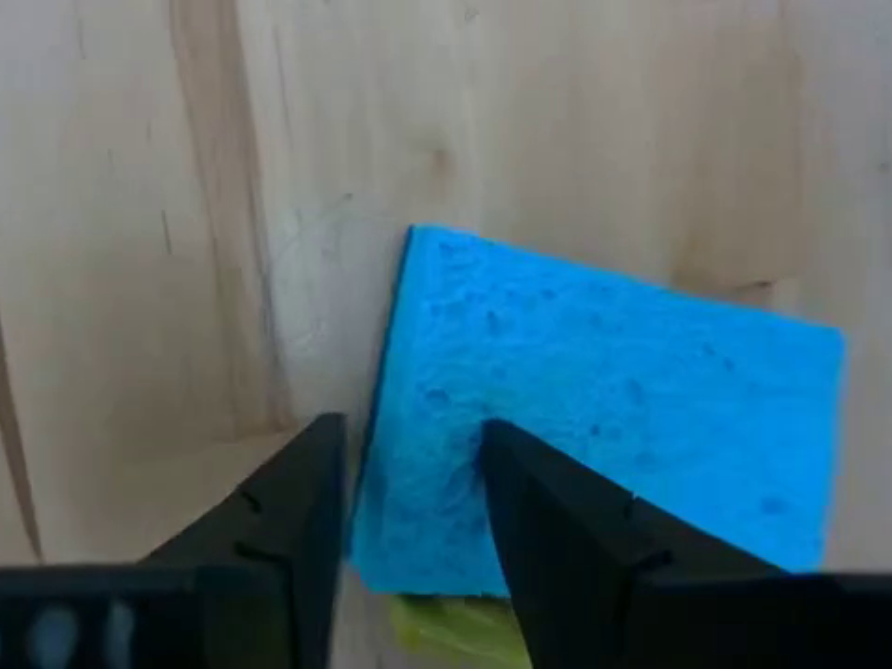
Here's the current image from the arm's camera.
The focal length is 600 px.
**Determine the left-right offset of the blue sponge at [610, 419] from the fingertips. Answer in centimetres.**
Right: 3.8 centimetres.

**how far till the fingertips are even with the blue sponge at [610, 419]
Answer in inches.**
Roughly 0.3 inches.

